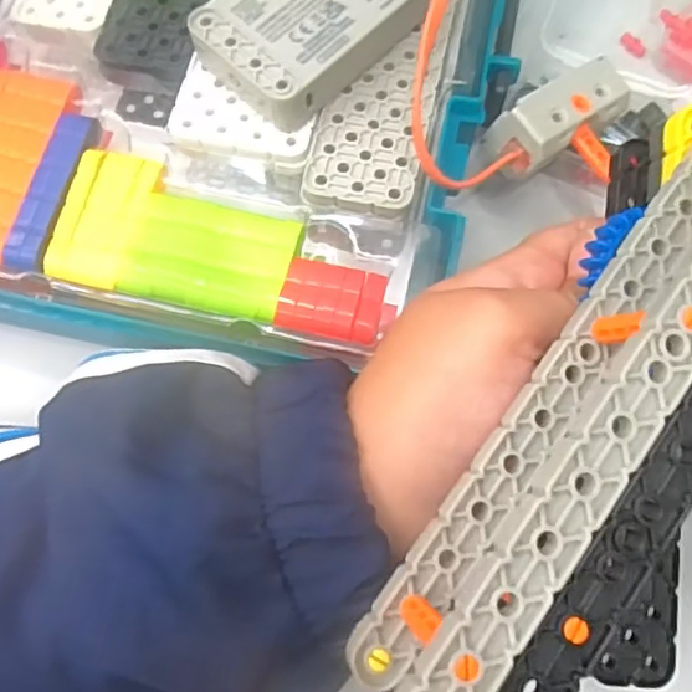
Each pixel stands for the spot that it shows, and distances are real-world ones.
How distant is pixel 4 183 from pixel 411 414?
0.541 ft

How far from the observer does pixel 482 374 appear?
6.66 inches

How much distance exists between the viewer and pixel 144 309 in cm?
22.8

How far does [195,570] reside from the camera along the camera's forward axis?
0.163 metres

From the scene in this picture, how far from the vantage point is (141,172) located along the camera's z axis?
0.239 metres

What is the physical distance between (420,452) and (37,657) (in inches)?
4.10

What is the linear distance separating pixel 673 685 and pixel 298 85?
220 mm

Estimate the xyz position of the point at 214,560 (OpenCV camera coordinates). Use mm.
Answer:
(-30, 49, 164)

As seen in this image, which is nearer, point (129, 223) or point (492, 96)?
point (129, 223)

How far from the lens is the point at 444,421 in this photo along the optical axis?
16.8cm

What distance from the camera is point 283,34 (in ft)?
0.767

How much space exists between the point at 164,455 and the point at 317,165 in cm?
11.6

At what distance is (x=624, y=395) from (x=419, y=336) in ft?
0.186

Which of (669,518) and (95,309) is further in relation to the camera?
(95,309)

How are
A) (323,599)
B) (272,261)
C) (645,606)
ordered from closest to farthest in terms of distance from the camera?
(323,599) < (645,606) < (272,261)

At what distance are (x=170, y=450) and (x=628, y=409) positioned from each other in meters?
0.103

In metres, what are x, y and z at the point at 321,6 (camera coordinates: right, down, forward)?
(-0.008, -0.116, 0.237)

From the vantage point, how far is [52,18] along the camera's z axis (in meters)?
0.262

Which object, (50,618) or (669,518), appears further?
(50,618)

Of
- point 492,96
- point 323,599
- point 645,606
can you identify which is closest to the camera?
point 323,599

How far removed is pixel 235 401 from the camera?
18.7 cm

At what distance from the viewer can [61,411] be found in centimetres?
18.6

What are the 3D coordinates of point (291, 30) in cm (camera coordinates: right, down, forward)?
(-1.8, -10.7, 23.5)
